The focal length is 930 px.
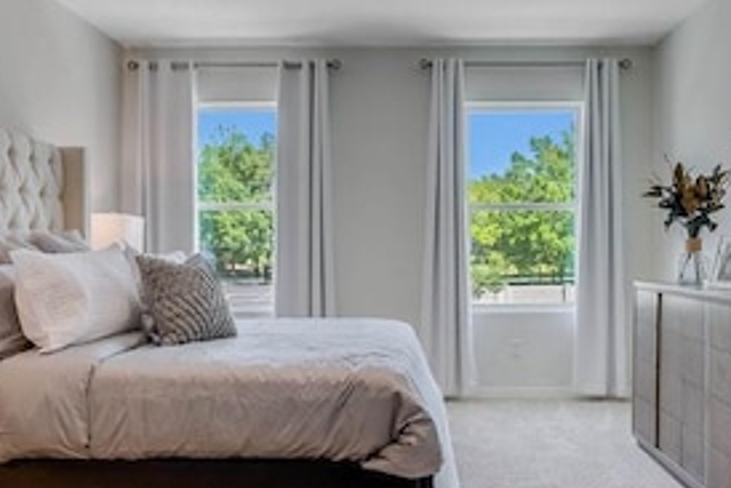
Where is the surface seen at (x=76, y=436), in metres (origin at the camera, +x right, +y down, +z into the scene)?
(-0.89, 0.60, 2.92)

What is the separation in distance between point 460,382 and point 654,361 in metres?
2.06

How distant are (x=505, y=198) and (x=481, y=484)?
295 centimetres

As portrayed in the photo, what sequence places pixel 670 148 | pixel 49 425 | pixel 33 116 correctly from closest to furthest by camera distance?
pixel 49 425 < pixel 33 116 < pixel 670 148

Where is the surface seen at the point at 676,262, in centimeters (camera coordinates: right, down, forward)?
(210, 13, 621)

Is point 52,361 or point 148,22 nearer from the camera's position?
point 52,361

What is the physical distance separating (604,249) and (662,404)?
211 cm

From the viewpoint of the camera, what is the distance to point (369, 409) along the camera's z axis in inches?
114

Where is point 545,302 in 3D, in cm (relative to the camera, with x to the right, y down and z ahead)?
(132, 43, 678)

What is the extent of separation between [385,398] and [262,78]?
422 cm

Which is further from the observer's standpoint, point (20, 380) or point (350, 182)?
point (350, 182)

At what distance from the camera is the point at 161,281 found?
360 centimetres

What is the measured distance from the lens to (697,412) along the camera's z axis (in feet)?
13.1

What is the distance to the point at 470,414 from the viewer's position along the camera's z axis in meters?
6.02

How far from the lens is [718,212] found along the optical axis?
5.10 metres

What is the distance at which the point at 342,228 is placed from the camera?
22.1ft

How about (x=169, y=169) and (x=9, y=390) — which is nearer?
(x=9, y=390)

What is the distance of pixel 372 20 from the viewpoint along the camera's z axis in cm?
592

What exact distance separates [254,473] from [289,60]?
419 centimetres

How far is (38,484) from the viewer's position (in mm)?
2988

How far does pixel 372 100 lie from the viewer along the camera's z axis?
670 cm

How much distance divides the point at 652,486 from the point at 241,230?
3.58 metres

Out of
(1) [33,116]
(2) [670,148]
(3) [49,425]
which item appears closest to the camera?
(3) [49,425]
